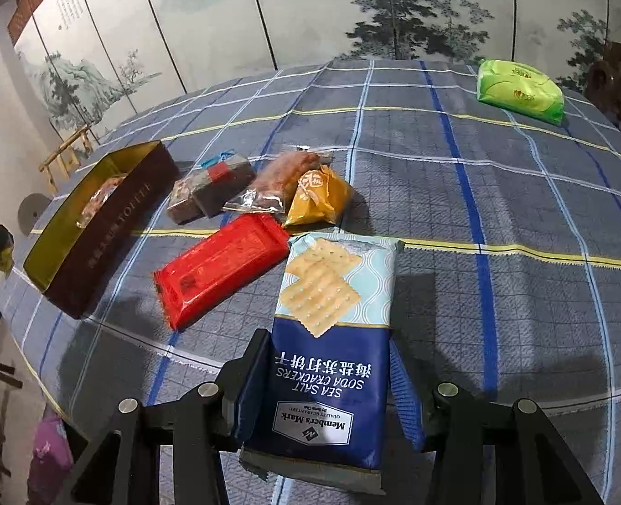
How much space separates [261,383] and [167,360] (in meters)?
0.119

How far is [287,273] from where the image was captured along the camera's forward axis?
5.12 inches

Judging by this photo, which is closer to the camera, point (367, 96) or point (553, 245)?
point (553, 245)

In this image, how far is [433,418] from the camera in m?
0.062

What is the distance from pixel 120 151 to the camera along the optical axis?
34.5cm

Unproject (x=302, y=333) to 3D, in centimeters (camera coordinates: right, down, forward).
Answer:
(-0.3, 3.3, 11.0)

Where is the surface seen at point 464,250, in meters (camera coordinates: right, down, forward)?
(0.106, -0.002, 0.174)

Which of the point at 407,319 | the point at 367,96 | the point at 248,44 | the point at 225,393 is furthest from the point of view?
the point at 248,44

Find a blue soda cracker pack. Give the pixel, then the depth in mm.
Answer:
[325,364], 100 mm

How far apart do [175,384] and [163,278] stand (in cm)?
8.5

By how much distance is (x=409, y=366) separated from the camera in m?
0.085

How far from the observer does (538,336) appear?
12.4cm

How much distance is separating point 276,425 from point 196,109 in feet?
1.957

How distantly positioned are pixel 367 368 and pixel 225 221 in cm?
18.9

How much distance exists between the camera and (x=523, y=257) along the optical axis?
0.158m

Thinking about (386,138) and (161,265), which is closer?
(161,265)

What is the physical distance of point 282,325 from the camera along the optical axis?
0.114 meters

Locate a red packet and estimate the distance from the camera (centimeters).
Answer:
(220,273), 19.2 centimeters

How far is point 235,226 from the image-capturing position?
0.713 ft
